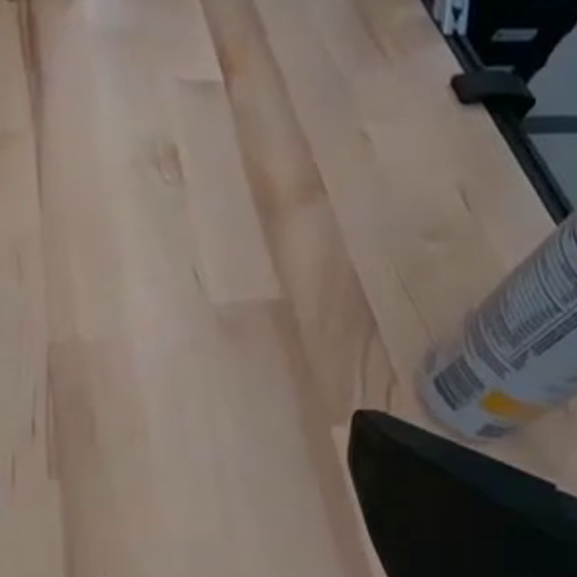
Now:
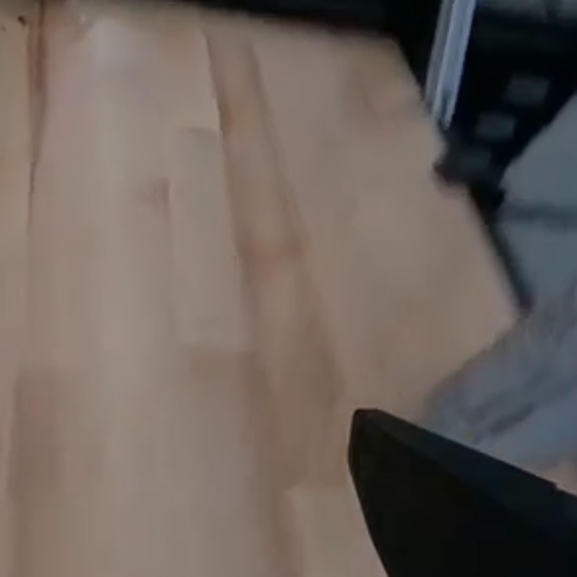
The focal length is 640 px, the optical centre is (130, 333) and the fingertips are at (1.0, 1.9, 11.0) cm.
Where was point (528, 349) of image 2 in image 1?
[568, 258]
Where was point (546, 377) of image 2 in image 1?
out of view
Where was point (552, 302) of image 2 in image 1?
out of view
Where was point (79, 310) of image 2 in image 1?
[100, 281]
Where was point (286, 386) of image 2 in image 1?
[318, 332]
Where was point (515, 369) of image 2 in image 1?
[555, 280]
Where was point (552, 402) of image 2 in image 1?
out of view
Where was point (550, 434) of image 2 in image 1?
out of view
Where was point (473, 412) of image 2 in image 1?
[514, 331]
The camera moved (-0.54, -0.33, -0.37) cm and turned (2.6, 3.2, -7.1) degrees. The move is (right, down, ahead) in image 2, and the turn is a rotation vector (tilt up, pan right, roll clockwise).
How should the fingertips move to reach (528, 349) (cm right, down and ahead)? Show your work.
Match in image 1: (568, 258)
Lens distortion: small
With the camera's turn undone = (568, 258) rotated by (-2.6, -3.2, 7.1) degrees = (520, 340)
Disparity in y = 340 - 349 = -9 px, too small to triangulate
Depth ~ 25.2 cm
Right of the camera ~ 15.9 cm
Down from the camera ~ 0.6 cm
From the fingertips = (right, down, depth) - fingertips = (15.9, 0.6, 25.2) - (1.0, 1.9, 11.0) = (14.9, -1.3, 14.2) cm
Would the fingertips close on that exact spot? no
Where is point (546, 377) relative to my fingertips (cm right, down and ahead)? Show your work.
Match in image 1: out of view, so can't triangulate
Depth ~ 24.5 cm
Right of the camera ~ 16.1 cm
Down from the camera ~ 1.7 cm
From the fingertips = (right, down, depth) - fingertips = (16.1, 1.7, 24.5) - (1.0, 1.9, 11.0) = (15.1, -0.2, 13.5) cm
Would the fingertips close on that exact spot? no
